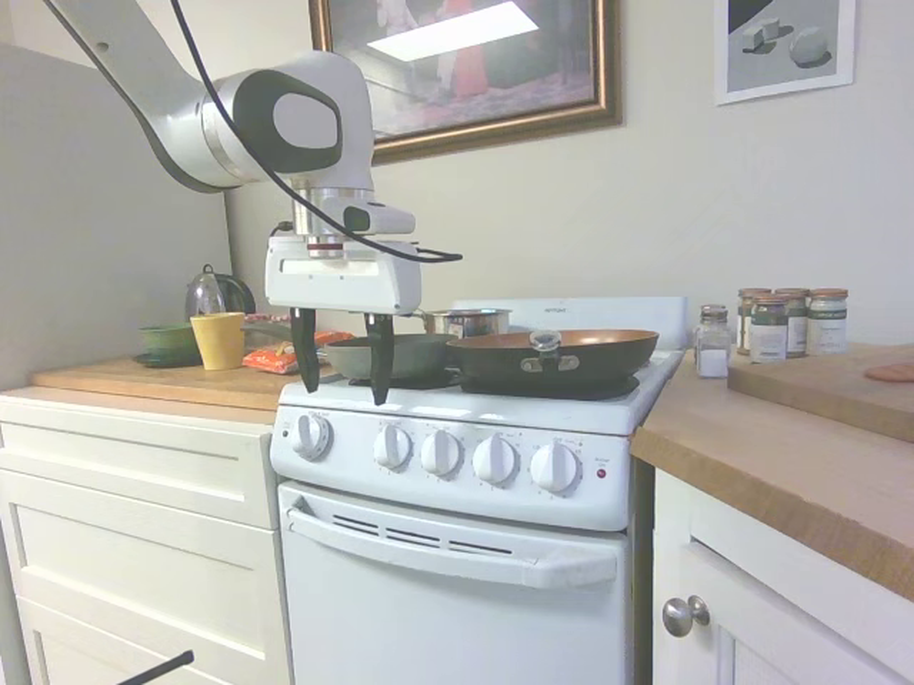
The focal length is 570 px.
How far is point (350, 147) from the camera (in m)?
0.561
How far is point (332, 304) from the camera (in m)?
0.604
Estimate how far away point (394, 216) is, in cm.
55.7
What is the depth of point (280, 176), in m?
0.510
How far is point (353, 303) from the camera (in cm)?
58.7
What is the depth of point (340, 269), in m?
0.593
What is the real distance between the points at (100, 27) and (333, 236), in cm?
25.1
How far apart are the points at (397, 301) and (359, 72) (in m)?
0.238
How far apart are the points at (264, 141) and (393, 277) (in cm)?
16.3
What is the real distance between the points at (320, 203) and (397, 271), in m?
0.105
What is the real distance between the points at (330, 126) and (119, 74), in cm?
18.3
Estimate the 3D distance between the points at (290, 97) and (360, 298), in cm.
19.6
